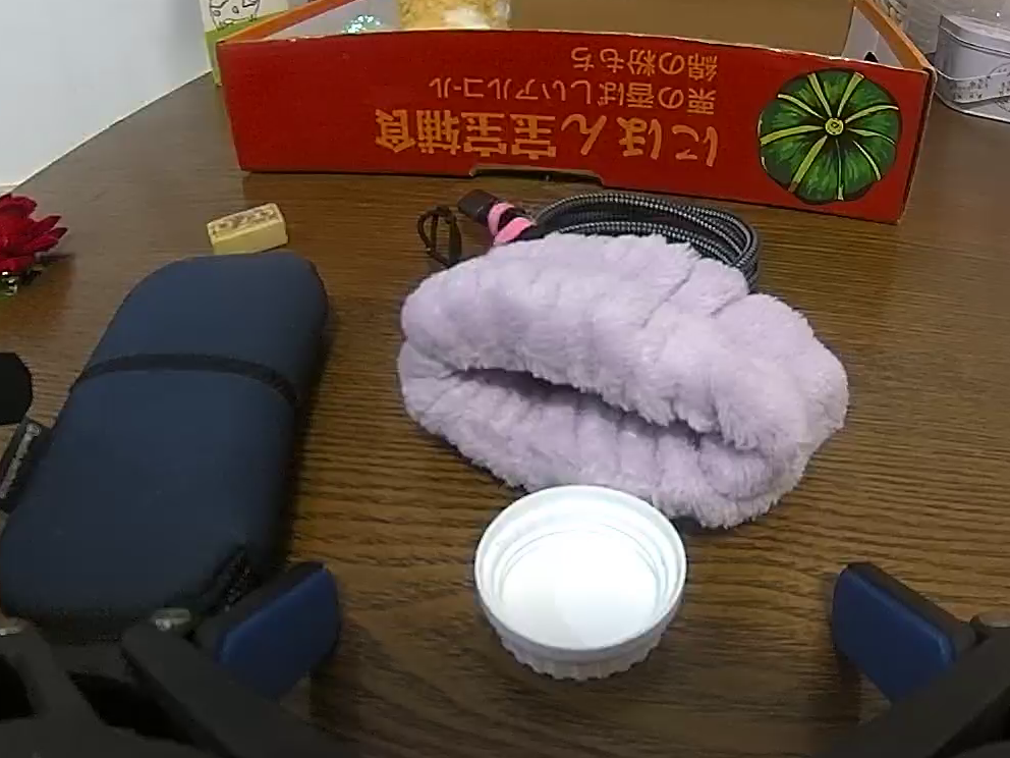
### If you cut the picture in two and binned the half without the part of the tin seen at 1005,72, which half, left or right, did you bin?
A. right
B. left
B. left

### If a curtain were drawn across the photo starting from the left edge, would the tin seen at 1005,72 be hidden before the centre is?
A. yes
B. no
B. no

